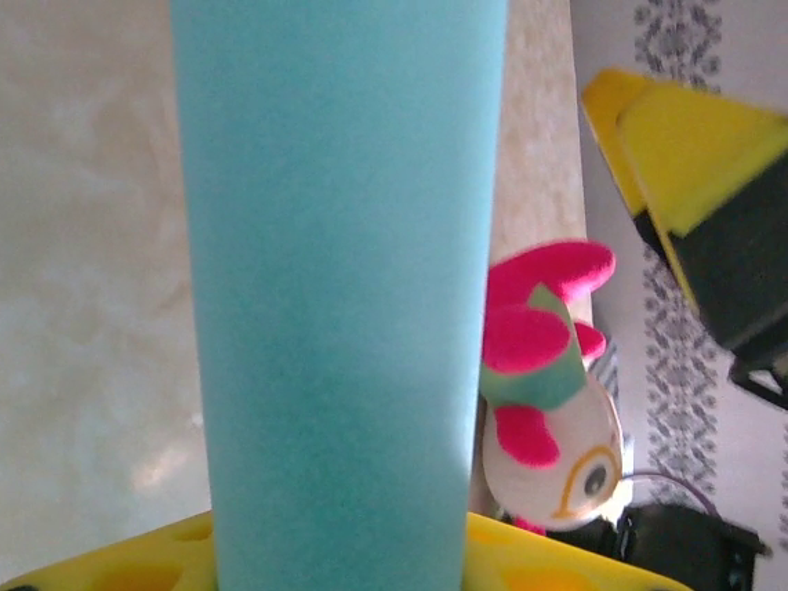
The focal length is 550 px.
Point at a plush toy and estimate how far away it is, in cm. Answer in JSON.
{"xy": [554, 435], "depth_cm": 32.5}
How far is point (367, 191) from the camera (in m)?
0.048
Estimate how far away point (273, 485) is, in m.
0.056
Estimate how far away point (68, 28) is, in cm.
15.8
